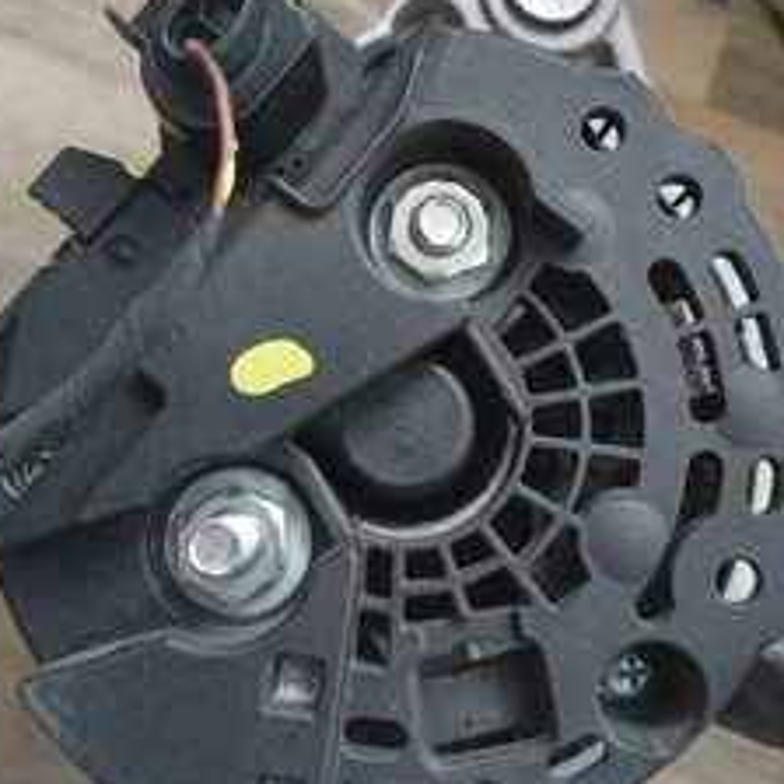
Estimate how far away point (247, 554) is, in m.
0.135
